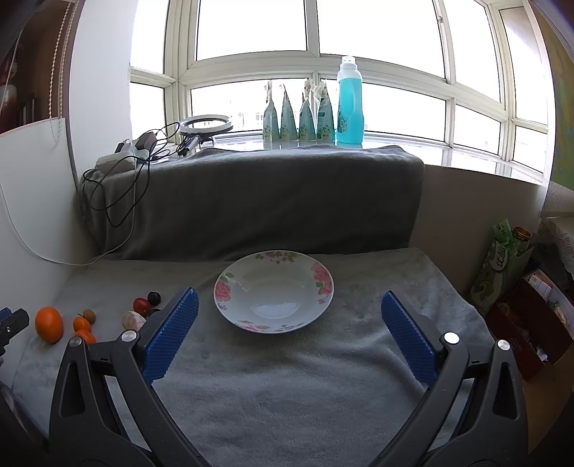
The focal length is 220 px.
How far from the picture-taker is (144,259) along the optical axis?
0.44 m

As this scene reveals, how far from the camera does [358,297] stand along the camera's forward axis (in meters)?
0.33

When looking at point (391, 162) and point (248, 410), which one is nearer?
point (248, 410)

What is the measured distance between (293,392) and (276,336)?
8.6 cm

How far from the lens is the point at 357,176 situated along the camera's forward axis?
0.39m

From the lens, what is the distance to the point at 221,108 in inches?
40.48

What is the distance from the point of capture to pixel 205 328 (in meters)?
0.28

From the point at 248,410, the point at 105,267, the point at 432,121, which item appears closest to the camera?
the point at 248,410

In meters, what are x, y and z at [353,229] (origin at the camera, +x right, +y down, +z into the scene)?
(0.133, 0.005, 0.438)

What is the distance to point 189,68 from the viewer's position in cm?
84.9

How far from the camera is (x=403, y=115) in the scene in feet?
3.44

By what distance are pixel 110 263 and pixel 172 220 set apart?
0.21 metres

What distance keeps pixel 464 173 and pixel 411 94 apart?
92.2 centimetres

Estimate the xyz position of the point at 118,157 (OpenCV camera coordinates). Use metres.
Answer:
(-0.401, -0.165, 0.390)

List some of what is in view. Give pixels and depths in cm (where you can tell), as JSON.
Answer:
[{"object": "floral plate", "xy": [323, 283], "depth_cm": 33.0}, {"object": "darker grey blanket", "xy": [269, 200], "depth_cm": 41.1}, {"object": "ring light", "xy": [207, 125]}, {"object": "blue bottle", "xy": [349, 100], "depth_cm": 59.7}]

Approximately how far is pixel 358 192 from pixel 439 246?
11.59 inches

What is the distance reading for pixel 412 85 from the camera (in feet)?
3.02

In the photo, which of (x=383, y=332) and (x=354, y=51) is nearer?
(x=383, y=332)
